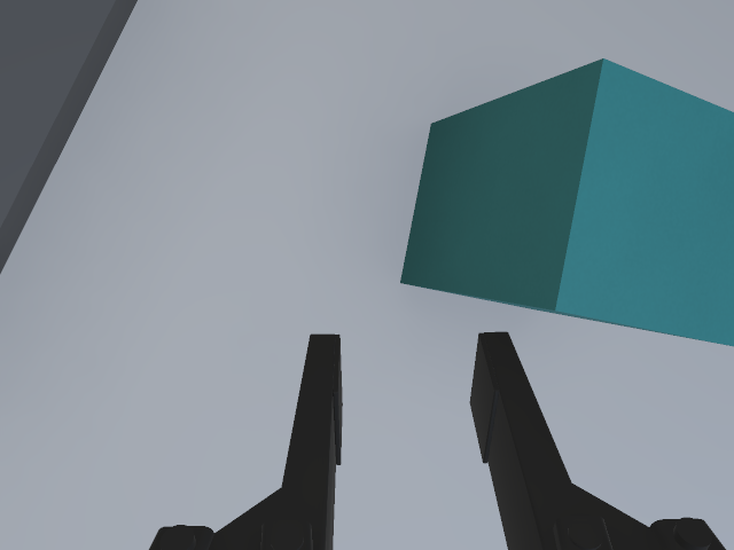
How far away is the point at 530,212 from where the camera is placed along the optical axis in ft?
0.403

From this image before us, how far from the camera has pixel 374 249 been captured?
0.171 meters

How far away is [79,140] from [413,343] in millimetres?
105

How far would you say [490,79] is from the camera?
182 mm

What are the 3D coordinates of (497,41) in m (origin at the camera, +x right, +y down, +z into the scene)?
(0.040, -0.072, 0.182)

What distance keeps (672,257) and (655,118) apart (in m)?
0.028

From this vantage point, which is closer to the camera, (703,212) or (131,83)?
(703,212)

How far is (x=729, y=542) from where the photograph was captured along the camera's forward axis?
0.235m

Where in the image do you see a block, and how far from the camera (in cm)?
(584, 204), 11.1 cm

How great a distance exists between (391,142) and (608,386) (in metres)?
0.115

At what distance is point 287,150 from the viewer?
6.30 inches

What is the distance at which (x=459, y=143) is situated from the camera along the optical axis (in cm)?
15.7

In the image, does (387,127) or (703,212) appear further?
(387,127)

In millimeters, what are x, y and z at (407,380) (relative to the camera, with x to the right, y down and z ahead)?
(12, 32, 178)

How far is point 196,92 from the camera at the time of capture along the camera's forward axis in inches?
5.93

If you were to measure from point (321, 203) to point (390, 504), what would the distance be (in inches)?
3.64

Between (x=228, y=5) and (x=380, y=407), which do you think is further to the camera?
(x=380, y=407)

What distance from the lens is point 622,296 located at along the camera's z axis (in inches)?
4.57
